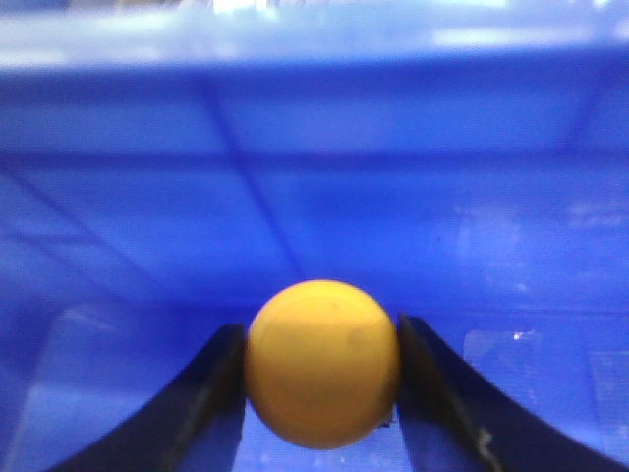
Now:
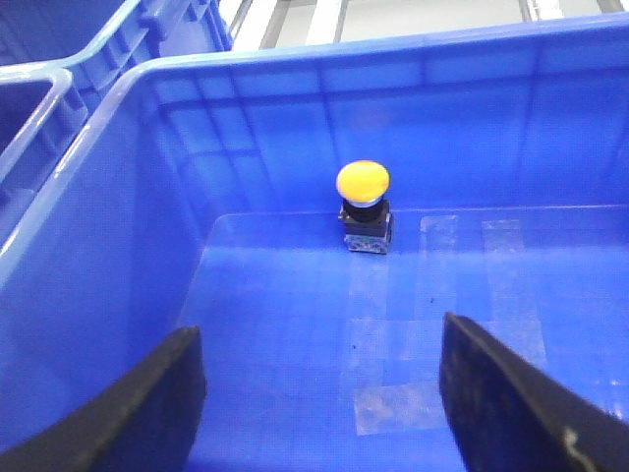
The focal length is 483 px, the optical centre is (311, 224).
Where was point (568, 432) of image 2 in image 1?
on the gripper
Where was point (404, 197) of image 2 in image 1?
[426, 297]
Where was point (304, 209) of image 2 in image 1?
[226, 301]
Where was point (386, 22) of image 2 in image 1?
out of view
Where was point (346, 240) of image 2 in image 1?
hidden
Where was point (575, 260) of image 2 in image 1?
out of view
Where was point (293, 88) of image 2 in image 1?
[144, 141]
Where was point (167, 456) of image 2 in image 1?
on the gripper
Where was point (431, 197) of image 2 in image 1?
[482, 299]
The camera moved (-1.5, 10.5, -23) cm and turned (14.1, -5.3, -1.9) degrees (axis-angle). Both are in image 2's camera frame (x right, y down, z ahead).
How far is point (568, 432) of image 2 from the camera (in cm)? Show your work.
Match in image 1: it moves with the camera, so can't triangulate
Depth: about 6.8 cm
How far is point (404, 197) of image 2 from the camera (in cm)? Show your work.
Match in image 1: (426, 297)
Lens distortion: small
With the camera's turn undone = (426, 297) rotated by (-14.1, 5.3, 1.9) degrees = (480, 435)
Parallax in y = 435 - 197 = 238 px
Pixels from centre = 435 - 224 = 211 px
Depth = (focal length * move down - pixels from centre * move ahead) / parallax = (483 * 10.5 - 211 * (-23)) / 238 = (5071.5 - (-4853)) / 238 = 9924.5 / 238 = 41.7 cm
